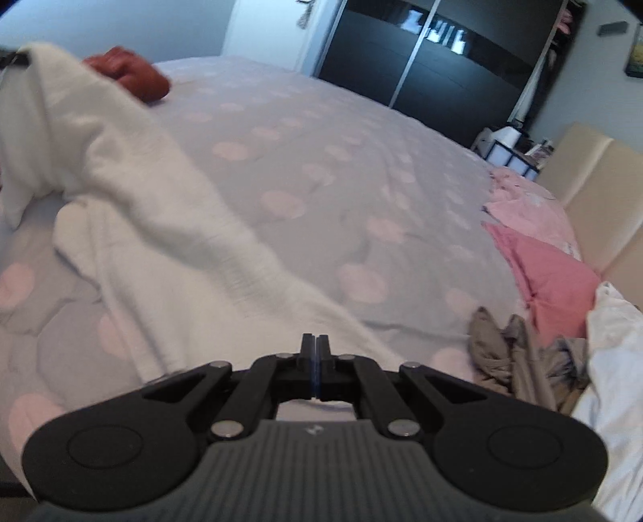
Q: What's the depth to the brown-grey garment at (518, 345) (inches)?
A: 13.9 inches
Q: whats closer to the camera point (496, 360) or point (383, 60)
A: Point (496, 360)
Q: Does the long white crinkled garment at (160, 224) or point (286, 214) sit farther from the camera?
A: Point (286, 214)
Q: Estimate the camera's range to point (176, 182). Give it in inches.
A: 13.7 inches
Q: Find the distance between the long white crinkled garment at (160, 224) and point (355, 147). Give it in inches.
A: 24.0 inches
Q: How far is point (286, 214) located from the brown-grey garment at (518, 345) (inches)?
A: 15.8 inches
